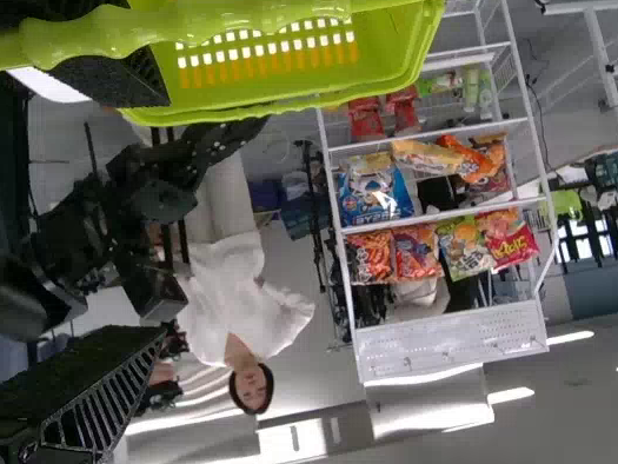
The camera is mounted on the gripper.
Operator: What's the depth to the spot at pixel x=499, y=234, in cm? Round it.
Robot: About 164 cm.
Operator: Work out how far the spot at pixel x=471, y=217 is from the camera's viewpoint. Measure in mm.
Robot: About 1644 mm.
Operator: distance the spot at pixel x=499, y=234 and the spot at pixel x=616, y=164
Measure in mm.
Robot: About 649 mm.
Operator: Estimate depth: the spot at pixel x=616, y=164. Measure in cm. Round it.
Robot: About 180 cm.
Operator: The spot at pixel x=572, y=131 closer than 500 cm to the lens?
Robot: Yes.
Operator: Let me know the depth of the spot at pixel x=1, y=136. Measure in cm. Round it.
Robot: About 123 cm.
